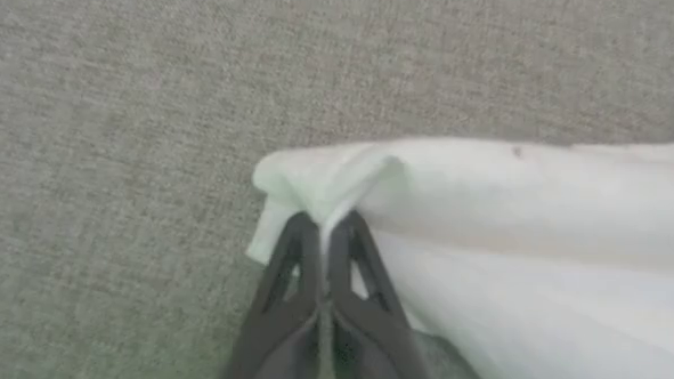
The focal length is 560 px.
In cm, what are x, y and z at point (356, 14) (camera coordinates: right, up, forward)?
(0.5, 4.1, 13.0)

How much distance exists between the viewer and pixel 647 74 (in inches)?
5.35

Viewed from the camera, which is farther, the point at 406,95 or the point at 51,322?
the point at 406,95

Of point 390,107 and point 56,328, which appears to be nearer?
point 56,328

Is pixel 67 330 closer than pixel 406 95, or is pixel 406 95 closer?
pixel 67 330

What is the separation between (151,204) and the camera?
0.11 m

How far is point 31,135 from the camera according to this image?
10.8 cm

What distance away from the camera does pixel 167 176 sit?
108mm

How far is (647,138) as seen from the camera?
0.13 meters

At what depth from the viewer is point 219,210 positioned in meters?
0.11

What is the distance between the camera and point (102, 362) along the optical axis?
3.72 inches

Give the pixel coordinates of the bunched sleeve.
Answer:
[602, 253]

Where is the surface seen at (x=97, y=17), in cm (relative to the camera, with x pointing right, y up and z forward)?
(-5.3, 3.9, 12.0)

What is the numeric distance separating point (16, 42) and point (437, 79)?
9.3 cm

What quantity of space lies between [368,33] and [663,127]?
7.1 cm

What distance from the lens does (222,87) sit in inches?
4.62

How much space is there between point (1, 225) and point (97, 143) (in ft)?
0.08

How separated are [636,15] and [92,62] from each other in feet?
0.43
